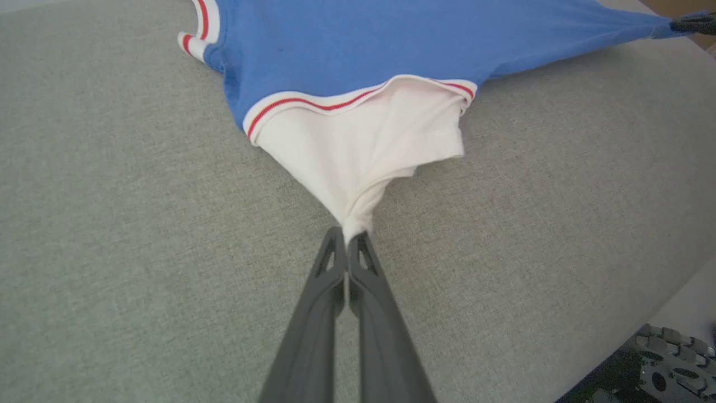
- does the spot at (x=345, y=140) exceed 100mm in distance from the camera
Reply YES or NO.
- YES
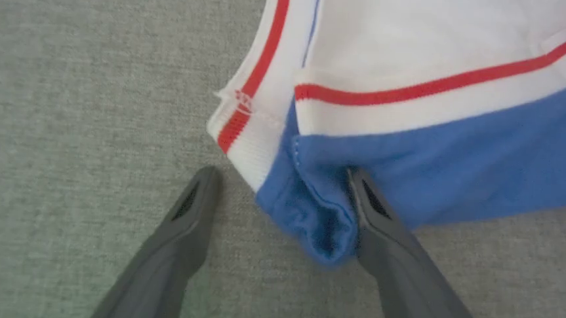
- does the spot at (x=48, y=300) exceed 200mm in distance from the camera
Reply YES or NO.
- NO
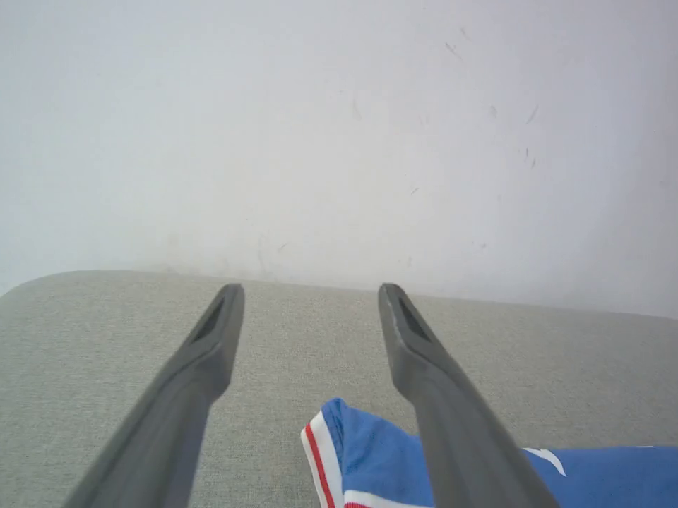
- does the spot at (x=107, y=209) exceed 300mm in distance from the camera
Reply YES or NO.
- YES
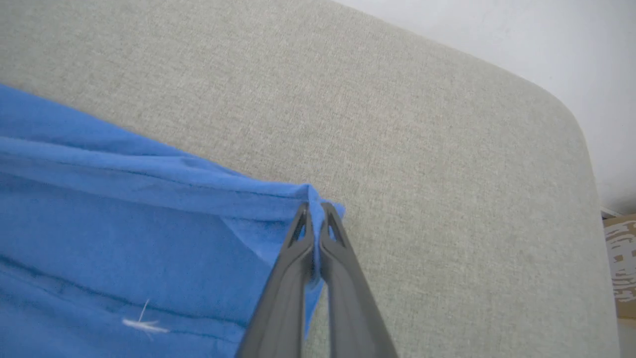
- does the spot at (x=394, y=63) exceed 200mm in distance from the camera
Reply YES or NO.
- YES
